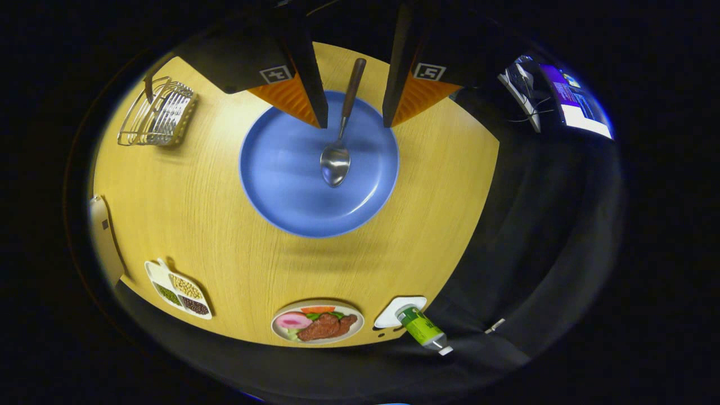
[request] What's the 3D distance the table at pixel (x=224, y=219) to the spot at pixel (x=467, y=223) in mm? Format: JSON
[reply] {"value_mm": 505}
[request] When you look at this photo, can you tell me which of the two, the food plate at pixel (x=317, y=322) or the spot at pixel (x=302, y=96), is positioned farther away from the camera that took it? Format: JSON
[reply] {"value": "food plate at pixel (x=317, y=322)"}
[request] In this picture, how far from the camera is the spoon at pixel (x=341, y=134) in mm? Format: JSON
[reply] {"value_mm": 233}
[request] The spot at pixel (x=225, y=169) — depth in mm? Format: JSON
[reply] {"value_mm": 196}
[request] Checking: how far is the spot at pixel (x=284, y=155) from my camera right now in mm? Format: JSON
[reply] {"value_mm": 216}
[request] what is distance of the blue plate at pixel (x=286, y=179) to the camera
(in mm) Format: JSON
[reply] {"value_mm": 226}
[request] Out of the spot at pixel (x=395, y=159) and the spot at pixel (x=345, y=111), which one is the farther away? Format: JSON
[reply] {"value": "spot at pixel (x=395, y=159)"}
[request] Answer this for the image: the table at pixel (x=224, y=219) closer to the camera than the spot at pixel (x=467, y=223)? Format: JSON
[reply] {"value": true}
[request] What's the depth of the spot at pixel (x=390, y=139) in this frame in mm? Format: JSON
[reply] {"value_mm": 244}
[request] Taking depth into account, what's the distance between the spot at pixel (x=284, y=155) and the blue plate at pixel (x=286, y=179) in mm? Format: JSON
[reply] {"value_mm": 36}
